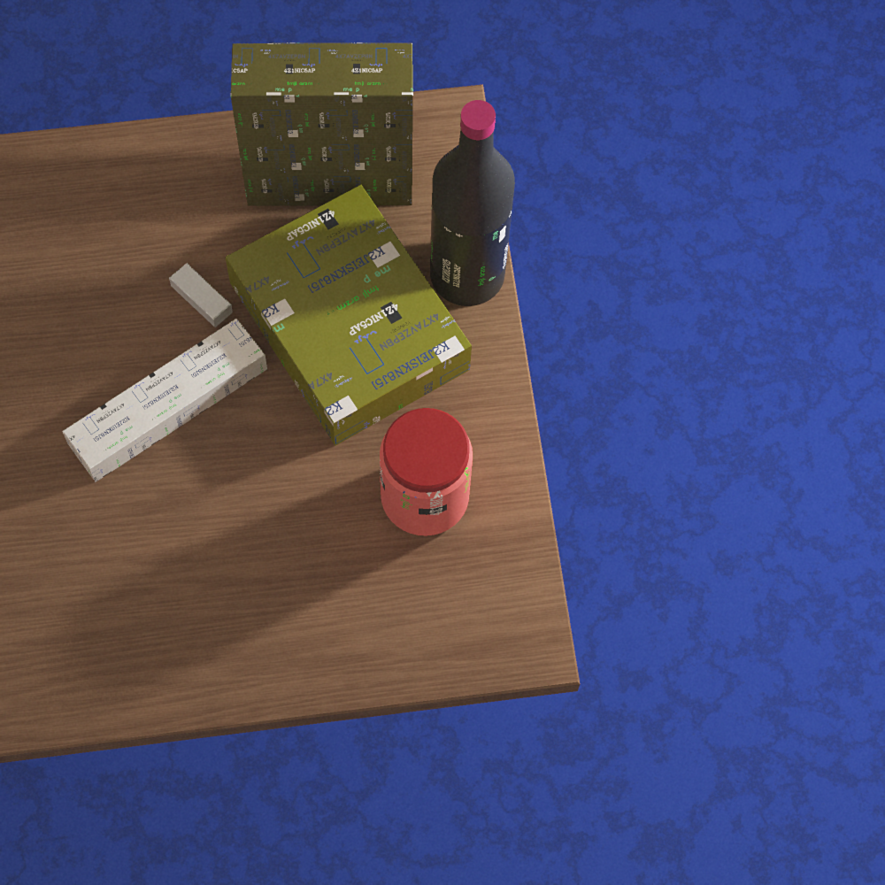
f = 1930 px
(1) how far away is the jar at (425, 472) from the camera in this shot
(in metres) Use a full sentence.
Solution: The estimated depth of the jar at (425, 472) from the camera is 1.73 m.
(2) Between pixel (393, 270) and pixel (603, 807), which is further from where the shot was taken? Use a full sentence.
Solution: Of pixel (603, 807) and pixel (393, 270), the one farther from the camera is pixel (603, 807).
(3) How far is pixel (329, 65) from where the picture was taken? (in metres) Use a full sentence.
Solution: Looking through the camera, pixel (329, 65) is about 1.79 m away.
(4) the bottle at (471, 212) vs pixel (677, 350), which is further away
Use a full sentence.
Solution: Between pixel (677, 350) and the bottle at (471, 212), the one that lies farther from the camera is pixel (677, 350).
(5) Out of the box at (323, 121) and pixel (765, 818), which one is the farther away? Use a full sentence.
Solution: Between the box at (323, 121) and pixel (765, 818), the object deeper in the scene is pixel (765, 818).
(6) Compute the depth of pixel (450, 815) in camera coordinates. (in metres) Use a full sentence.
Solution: Pixel (450, 815) is at a depth of 2.59 m.
